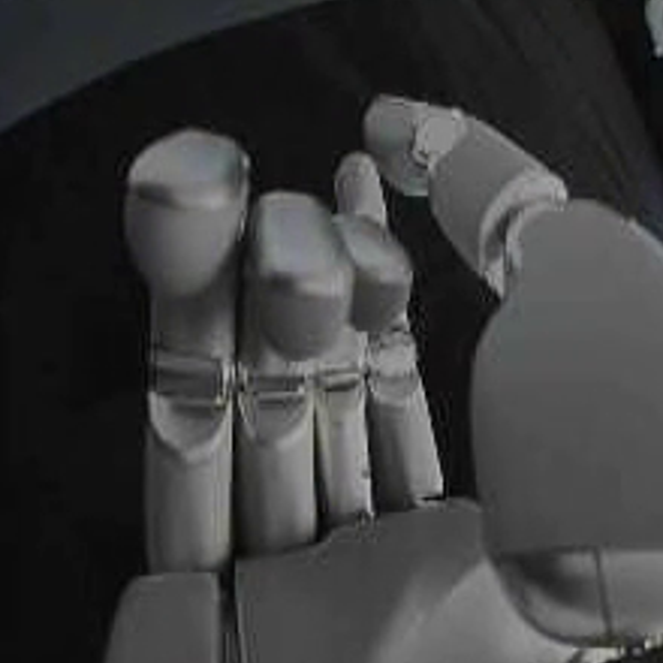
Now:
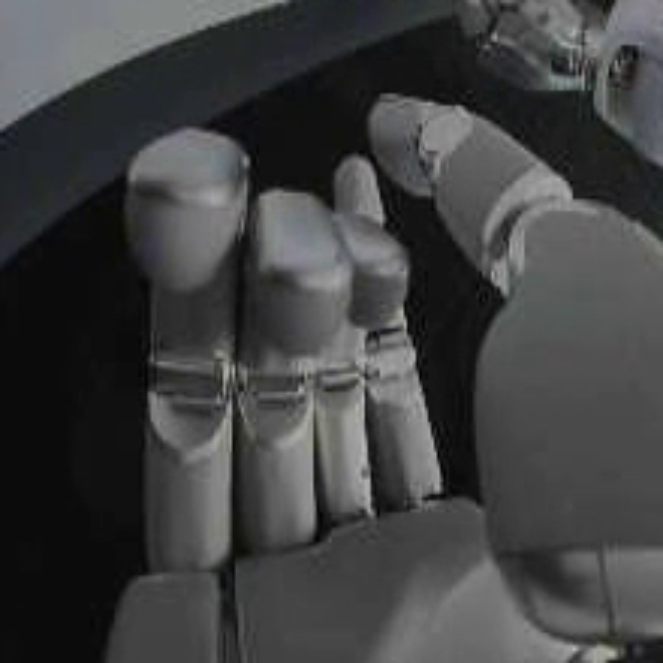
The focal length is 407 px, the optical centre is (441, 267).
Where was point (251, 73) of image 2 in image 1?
[204, 5]
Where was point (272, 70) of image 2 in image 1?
[227, 6]
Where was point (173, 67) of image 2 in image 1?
out of view
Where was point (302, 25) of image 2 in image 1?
out of view
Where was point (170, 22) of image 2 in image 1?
out of view
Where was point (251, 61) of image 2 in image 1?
out of view
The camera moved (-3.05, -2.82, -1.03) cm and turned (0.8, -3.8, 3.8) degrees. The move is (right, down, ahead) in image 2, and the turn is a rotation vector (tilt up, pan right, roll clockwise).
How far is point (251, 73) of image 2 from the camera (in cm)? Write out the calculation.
In image 1: (204, 5)
Lens distortion: too large to triangulate
Estimated depth ≈ 29.9 cm
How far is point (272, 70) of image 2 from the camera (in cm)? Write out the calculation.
In image 1: (227, 6)
Lens distortion: too large to triangulate
Estimated depth ≈ 32.5 cm
